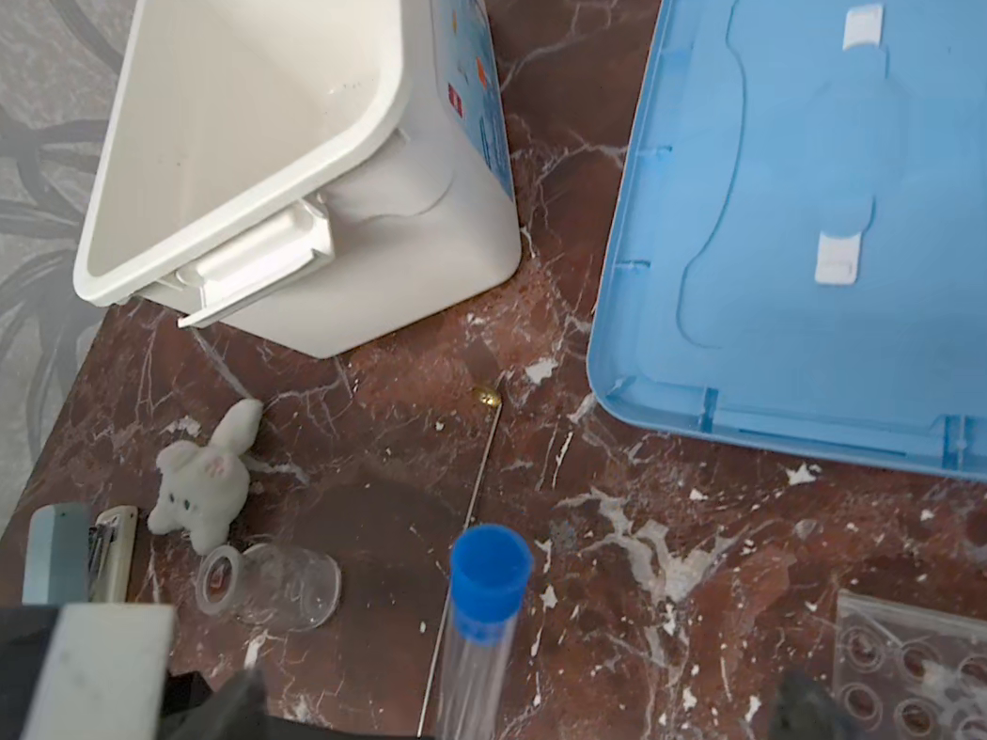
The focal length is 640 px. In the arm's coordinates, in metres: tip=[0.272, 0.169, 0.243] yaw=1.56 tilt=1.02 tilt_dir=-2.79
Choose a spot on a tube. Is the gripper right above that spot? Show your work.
Tube: at (493, 559)
Spot straight below the gripper: (775, 671)
Gap right in the image: about -0.016 m
Gap up in the image: about 0.022 m
Image right, in the arm's axes = (cos(yaw), sin(yaw)) = (cos(1.56), sin(1.56)) = (0.011, 1.000)
Image up, in the arm's axes = (-sin(yaw), cos(yaw)) = (-1.000, 0.011)
Move = gap right * image right + gap up * image up = -0.016 * (0.011, 1.000) + 0.022 * (-1.000, 0.011) = (-0.022, -0.016) m
Target = tip + move = (0.272, 0.169) + (-0.022, -0.016) = (0.250, 0.153) m
Distance to move = sqrt((-0.022)^2 + (-0.016)^2) = 0.027 m
Lined up (within 0.02 m)? 0.027 >= 0.02, so no
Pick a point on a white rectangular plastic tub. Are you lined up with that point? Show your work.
White rectangular plastic tub: at (305, 192)
Spot straight below the gripper: (775, 671)
Gap right in the image: about -0.145 m
Gap up in the image: about 0.189 m
Image right, in the arm's axes = (cos(yaw), sin(yaw)) = (cos(1.56), sin(1.56)) = (0.011, 1.000)
Image up, in the arm's axes = (-sin(yaw), cos(yaw)) = (-1.000, 0.011)
Move = gap right * image right + gap up * image up = -0.145 * (0.011, 1.000) + 0.189 * (-1.000, 0.011) = (-0.191, -0.143) m
Target = tip + move = (0.272, 0.169) + (-0.191, -0.143) = (0.081, 0.026) m
Distance to move = sqrt((-0.191)^2 + (-0.143)^2) = 0.239 m
Lined up (within 0.02 m)? 0.239 >= 0.02, so no
